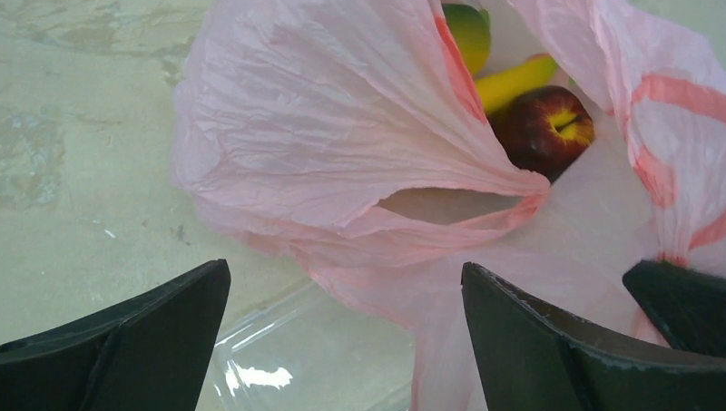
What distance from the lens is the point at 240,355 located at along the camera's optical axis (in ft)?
0.992

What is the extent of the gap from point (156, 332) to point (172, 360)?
0.013 meters

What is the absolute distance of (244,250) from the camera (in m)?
0.311

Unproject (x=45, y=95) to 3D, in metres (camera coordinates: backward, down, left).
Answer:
(-0.307, -0.087, 0.252)

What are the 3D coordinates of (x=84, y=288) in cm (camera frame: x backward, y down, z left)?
(-29.6, 6.3, 21.3)

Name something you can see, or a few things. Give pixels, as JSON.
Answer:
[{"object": "yellow banana", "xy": [515, 82]}, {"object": "red apple", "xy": [549, 128]}, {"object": "green-yellow fruit", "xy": [469, 32]}, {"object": "bag", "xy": [337, 141]}]

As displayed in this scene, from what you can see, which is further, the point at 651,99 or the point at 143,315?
the point at 651,99

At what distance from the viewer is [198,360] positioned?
0.121 m

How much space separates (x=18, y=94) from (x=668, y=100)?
1.370 feet

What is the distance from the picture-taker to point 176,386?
10.6 cm

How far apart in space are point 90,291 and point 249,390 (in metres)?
0.143

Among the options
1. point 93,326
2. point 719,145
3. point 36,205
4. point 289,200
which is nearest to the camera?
point 93,326

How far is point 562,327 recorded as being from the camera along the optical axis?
0.280ft

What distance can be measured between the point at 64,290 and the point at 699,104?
390mm

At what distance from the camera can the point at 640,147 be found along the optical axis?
0.138 metres

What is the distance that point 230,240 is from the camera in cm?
31.0

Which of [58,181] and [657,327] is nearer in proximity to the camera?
[657,327]

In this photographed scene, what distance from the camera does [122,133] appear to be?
0.311m
